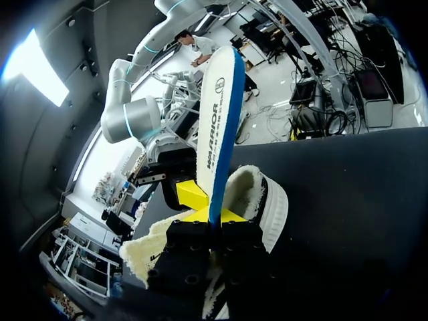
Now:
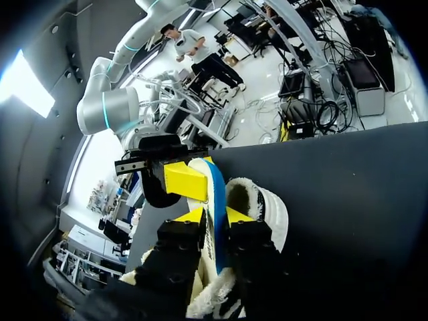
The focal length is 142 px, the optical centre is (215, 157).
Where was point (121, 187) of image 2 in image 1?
[128, 181]
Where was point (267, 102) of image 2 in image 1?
[279, 109]
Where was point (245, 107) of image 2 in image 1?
[257, 112]
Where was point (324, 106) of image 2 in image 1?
[333, 116]
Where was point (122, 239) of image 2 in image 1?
[123, 231]
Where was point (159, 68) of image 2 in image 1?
[175, 68]
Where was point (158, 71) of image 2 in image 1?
[174, 70]
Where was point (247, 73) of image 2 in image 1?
[261, 78]
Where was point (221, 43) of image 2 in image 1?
[236, 47]
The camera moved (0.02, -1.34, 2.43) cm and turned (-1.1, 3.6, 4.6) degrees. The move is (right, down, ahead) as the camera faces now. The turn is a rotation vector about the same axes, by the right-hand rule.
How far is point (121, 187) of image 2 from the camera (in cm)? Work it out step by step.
In image 1: (128, 181)
Lens distortion: too large to triangulate
Depth by eye ≈ 341.0 cm
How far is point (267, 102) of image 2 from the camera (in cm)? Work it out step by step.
In image 1: (279, 109)
Lens distortion: too large to triangulate
Depth by eye ≈ 154.5 cm
